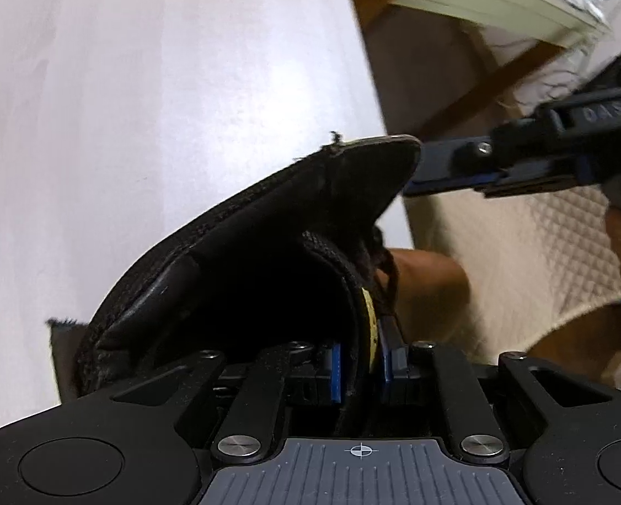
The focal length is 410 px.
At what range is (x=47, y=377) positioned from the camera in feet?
0.689

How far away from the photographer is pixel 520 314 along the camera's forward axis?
0.777 metres

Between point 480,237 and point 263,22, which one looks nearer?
point 263,22

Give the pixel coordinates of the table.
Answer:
[139,83]

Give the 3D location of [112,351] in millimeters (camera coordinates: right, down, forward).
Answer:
(-59, 30, 110)

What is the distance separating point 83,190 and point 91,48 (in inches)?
4.73

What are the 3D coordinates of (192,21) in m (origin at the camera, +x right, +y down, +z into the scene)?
(-0.109, -0.200, 0.314)

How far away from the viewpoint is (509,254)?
0.810 m

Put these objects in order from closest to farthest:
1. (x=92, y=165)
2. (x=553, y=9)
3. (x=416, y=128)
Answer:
(x=92, y=165) < (x=553, y=9) < (x=416, y=128)

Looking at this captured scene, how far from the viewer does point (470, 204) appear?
0.781 metres

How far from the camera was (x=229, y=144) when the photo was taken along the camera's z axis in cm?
30.9

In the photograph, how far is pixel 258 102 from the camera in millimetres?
328

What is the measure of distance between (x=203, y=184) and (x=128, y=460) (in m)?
0.254

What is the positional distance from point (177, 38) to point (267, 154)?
13.1 cm

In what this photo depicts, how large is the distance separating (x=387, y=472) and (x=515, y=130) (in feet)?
0.620

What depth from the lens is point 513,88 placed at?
1277mm

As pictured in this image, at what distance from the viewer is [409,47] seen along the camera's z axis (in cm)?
152.1

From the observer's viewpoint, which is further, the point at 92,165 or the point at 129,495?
the point at 92,165
